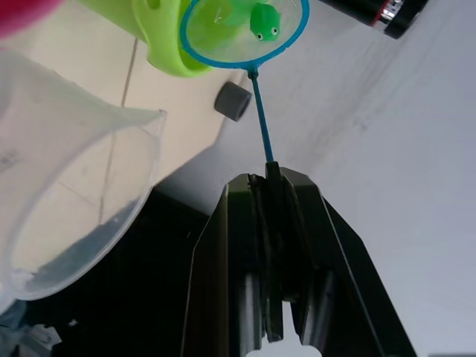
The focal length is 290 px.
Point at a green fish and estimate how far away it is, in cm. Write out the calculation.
Position in the image: (262, 19)
Endpoints: (250, 22), (280, 22)
Span in the image = 280 - 250 = 30 px
Real span ≈ 1.6 cm
Depth = focal length · real span / span in the image = 290 · 1.6 / 30 = 15.5 cm
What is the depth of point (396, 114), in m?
0.529
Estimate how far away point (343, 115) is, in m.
0.563
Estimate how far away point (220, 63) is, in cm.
15.7
